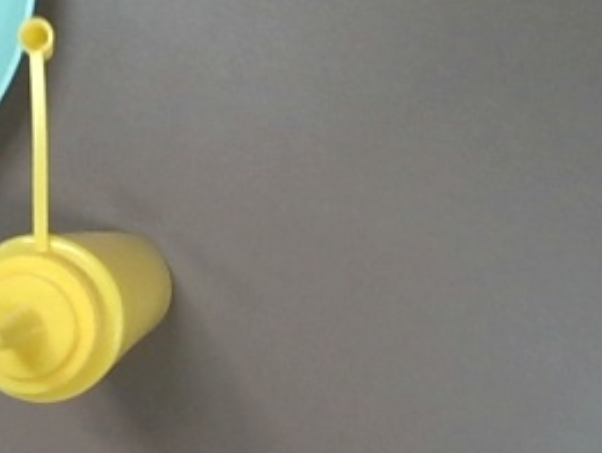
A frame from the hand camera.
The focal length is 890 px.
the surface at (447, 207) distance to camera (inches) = 15
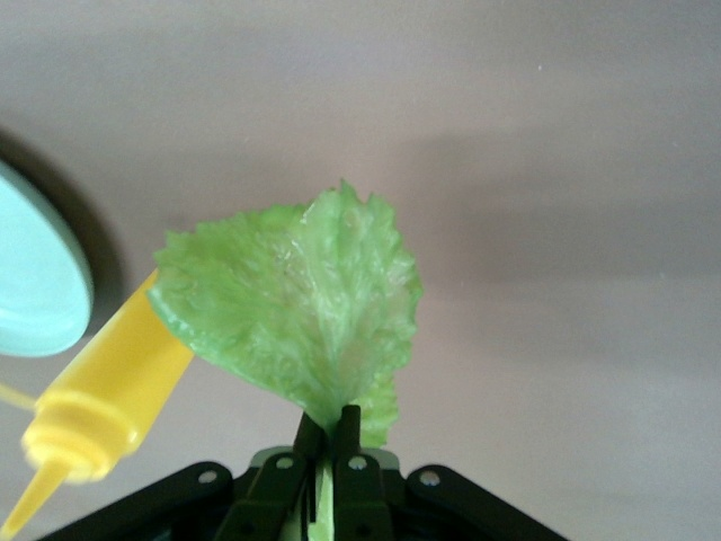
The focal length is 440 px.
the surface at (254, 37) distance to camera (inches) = 8
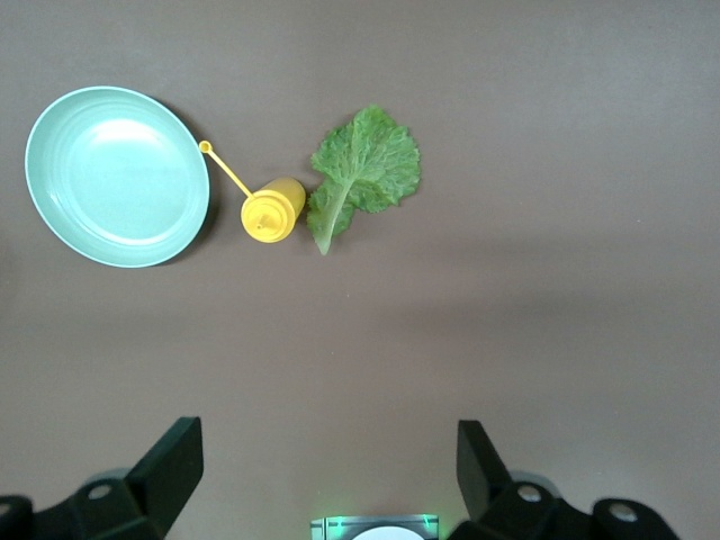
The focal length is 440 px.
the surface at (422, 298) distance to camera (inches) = 22
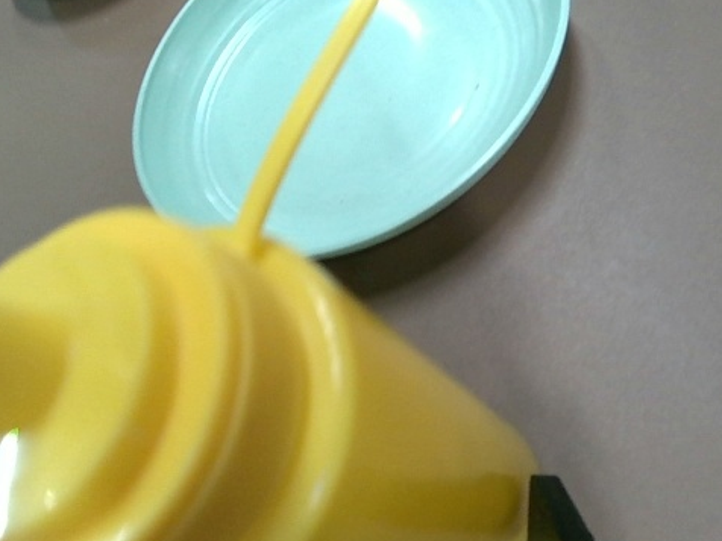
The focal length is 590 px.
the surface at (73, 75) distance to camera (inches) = 15
